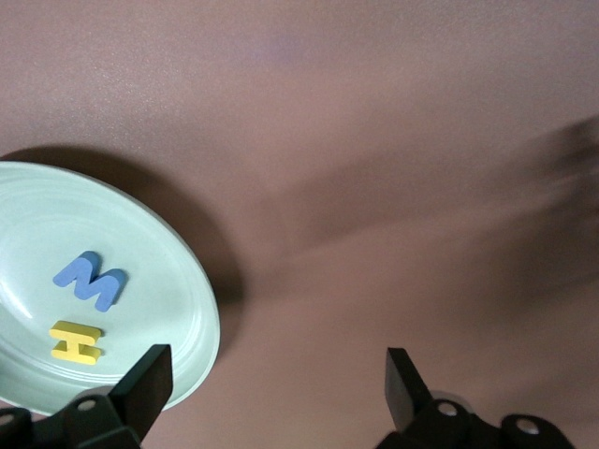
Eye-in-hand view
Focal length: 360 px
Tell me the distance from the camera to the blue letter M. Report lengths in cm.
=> 22.8 centimetres
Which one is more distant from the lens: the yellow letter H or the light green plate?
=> the yellow letter H
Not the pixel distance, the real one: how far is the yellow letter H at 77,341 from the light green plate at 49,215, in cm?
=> 9.5 centimetres
